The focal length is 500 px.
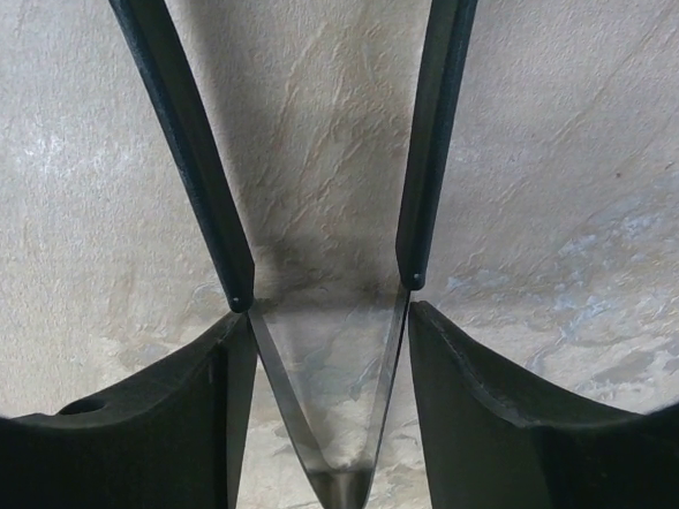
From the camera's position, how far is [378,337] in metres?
0.162

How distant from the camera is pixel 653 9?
0.377ft

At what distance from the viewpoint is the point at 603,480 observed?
0.153ft

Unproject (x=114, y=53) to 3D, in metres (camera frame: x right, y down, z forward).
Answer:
(-0.050, -0.044, 0.110)

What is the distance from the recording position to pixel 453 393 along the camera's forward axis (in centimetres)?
9.3

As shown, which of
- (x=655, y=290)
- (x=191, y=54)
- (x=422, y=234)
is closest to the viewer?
(x=191, y=54)

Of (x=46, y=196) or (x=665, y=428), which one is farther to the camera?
(x=46, y=196)

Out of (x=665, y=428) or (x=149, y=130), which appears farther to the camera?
(x=149, y=130)

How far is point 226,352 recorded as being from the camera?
10.5 cm

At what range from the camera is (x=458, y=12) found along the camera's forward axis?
10.6 cm

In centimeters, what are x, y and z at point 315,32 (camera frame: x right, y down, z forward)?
(-0.5, -4.9, 11.2)

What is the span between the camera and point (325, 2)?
10.9cm

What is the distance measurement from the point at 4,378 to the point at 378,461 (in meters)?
0.136

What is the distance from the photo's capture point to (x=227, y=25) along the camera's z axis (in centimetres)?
10.9

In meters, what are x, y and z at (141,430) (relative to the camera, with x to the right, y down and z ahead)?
(-0.025, 0.022, 0.062)

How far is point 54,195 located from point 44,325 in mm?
45

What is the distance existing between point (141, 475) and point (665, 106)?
0.143m

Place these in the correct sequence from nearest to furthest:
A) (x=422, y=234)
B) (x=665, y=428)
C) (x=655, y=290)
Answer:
(x=665, y=428) → (x=422, y=234) → (x=655, y=290)

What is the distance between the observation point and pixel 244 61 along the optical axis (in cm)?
11.4

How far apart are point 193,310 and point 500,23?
0.368 feet

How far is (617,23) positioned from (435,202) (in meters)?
0.058

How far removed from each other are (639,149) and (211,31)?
0.113 meters

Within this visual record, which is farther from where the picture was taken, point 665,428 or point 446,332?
point 446,332
